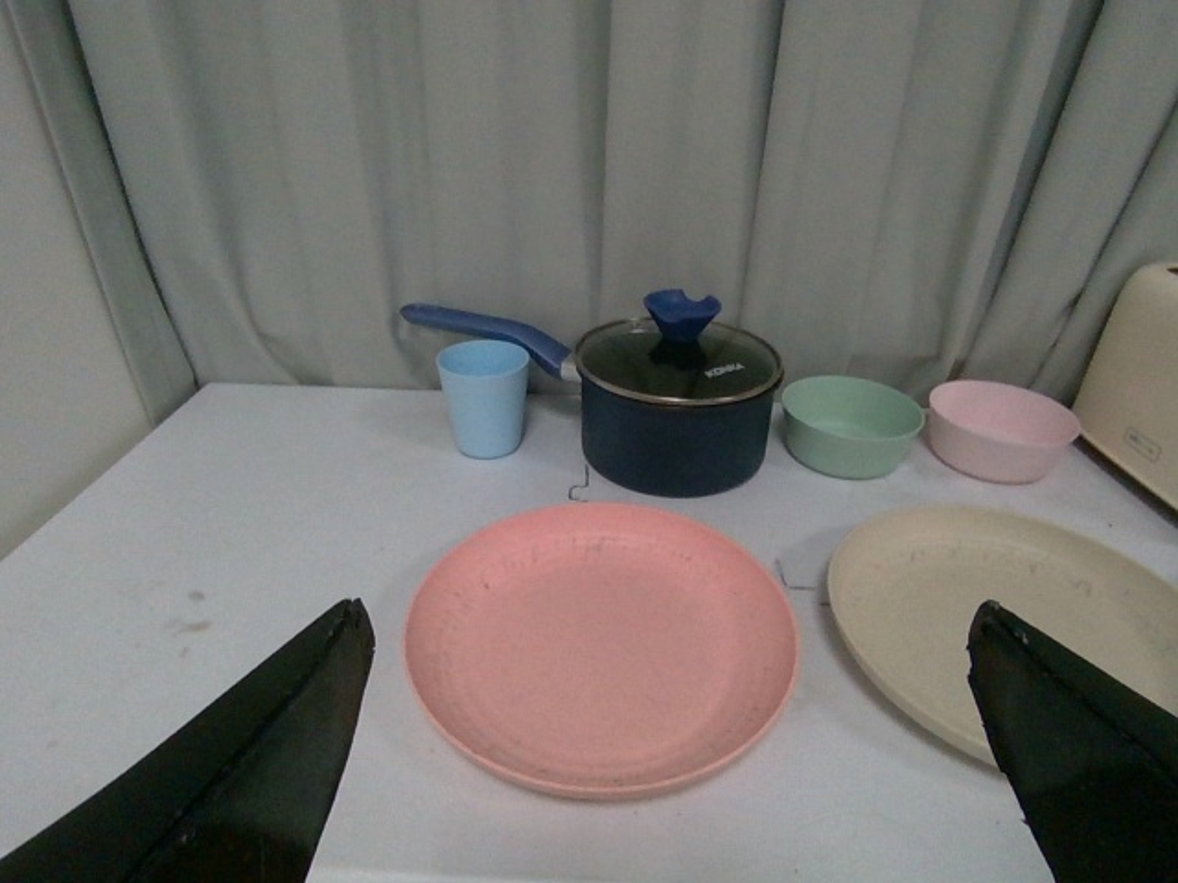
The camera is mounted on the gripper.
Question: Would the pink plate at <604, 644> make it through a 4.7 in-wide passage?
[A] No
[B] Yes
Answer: [A]

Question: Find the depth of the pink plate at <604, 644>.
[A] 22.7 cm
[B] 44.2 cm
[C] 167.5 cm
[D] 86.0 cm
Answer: [B]

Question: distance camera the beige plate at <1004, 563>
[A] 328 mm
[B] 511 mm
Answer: [B]

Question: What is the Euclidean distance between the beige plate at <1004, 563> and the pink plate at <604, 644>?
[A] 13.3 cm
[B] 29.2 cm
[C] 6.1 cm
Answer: [B]

